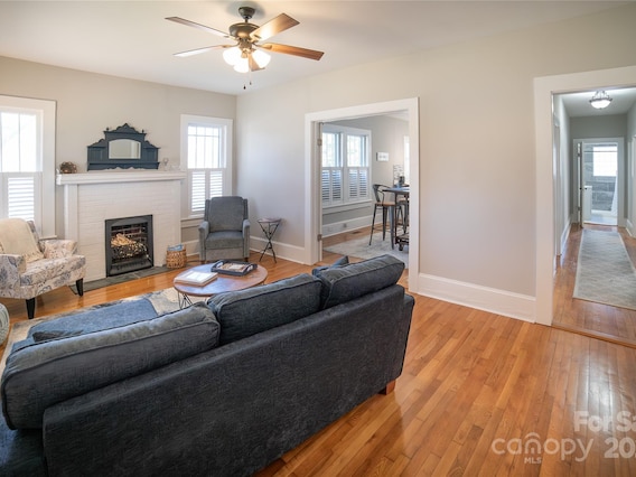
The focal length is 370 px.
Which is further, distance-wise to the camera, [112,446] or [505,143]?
[505,143]

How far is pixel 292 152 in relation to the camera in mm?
5635

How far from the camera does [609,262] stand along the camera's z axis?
5456 mm

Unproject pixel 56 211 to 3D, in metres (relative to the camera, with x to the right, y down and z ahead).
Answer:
(-3.26, -0.34, 4.81)

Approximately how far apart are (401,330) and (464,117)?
8.24 feet

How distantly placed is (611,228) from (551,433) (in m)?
8.56

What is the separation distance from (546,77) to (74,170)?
535 cm

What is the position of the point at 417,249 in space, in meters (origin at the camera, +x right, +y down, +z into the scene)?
(1.14, 0.12, 4.24)

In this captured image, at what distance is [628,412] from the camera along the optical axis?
2.12 m

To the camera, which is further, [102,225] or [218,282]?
[102,225]

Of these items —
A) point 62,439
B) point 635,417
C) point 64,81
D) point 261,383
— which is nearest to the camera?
point 62,439

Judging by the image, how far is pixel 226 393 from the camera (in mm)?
1503

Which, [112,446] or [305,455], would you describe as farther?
[305,455]

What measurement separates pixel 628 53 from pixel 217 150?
5531 mm

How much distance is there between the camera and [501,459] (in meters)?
1.81

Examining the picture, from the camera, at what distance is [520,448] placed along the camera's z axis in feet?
6.15

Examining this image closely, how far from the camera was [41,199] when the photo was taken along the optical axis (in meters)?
4.69

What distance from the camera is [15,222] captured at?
4071mm

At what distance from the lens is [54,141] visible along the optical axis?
4720 millimetres

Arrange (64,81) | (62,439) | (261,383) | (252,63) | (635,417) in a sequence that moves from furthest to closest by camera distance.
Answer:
1. (64,81)
2. (252,63)
3. (635,417)
4. (261,383)
5. (62,439)

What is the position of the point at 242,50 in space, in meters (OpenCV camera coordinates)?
(-0.60, -1.51, 3.04)

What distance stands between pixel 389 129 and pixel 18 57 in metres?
6.93

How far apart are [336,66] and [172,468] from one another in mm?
4498
